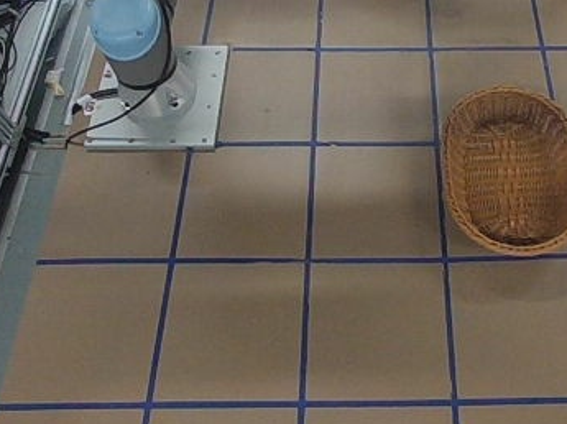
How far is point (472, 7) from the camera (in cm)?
136.2
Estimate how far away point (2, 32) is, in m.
2.174
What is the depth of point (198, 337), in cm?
100.0
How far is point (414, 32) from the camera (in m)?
1.326
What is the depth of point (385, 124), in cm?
121.0
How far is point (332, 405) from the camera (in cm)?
94.7
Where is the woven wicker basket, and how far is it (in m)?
(516, 158), 1.142 m
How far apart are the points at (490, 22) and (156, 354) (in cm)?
94.6
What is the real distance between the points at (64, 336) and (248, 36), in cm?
69.1
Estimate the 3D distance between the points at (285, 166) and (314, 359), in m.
0.365
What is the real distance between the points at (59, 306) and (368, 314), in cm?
52.3
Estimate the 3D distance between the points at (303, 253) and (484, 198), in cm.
34.3
